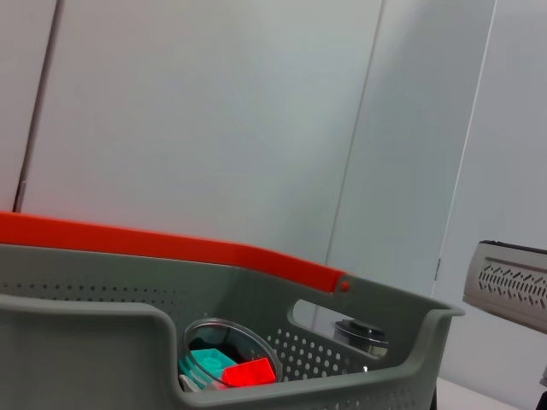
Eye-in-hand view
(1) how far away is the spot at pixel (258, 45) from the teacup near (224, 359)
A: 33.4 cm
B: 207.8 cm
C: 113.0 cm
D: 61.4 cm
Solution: A
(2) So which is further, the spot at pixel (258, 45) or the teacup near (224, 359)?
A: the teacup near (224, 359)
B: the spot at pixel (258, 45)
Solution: B
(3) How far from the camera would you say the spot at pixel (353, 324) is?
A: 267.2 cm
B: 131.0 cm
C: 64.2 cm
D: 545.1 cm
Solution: C
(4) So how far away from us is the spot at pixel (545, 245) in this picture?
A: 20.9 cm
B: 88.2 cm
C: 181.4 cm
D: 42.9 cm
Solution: B
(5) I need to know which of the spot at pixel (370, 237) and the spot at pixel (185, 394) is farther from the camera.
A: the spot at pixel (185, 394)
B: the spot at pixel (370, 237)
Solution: B
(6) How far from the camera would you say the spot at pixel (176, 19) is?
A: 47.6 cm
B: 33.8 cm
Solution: A
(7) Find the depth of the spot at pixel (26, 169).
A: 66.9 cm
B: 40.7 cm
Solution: B
